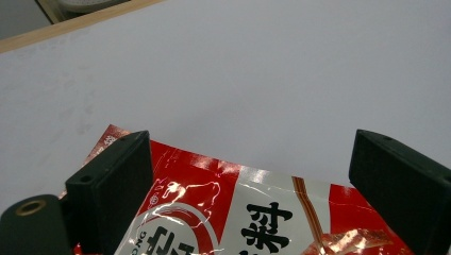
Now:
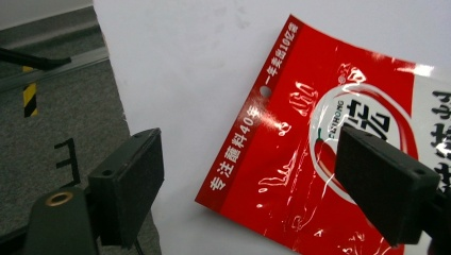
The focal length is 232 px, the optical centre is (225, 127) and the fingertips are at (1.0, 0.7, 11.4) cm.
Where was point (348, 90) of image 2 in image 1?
[158, 214]
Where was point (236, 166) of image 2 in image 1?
out of view
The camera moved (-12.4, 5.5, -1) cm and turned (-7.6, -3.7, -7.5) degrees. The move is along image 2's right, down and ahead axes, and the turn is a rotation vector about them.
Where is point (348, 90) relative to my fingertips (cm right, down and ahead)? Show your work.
In image 1: (158, 214)
Lens distortion: small
With the camera's turn undone = (158, 214) rotated by (7.6, 3.7, 7.5) degrees = (168, 171)
Disparity in x = 168 - 348 = -180 px
Pixels from centre = 168 - 225 = -57 px
Depth = (focal length · move right - pixels from centre · move ahead) / disparity = (232 · (-12.4) - (-57) · (-1)) / (-180) = (-2876.8 - 57) / (-180) = -2933.8 / (-180) = 16.3 cm
Right of the camera = (x - centre x) · depth / focal length = (348 - 225) · 16.3 / 232 = 8.6 cm
Down from the camera = (y - centre y) · depth / focal length = (90 - 127) · 16.3 / 232 = -2.6 cm
From the fingertips = (right, down, depth) - fingertips = (8.6, -2.6, 16.3) - (1.0, 0.7, 11.4) = (7.6, -3.3, 4.9) cm
Between the fingers? no
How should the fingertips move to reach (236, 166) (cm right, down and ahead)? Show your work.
In image 1: out of view, so can't triangulate
Depth ≈ 13.7 cm
Right of the camera = (x - centre x) · depth / focal length = (236 - 225) · 13.7 / 232 = 0.6 cm
Down from the camera = (y - centre y) · depth / focal length = (166 - 127) · 13.7 / 232 = 2.3 cm
From the fingertips = (right, down, depth) - fingertips = (0.6, 2.3, 13.7) - (1.0, 0.7, 11.4) = (-0.4, 1.6, 2.3) cm
Between the fingers? no
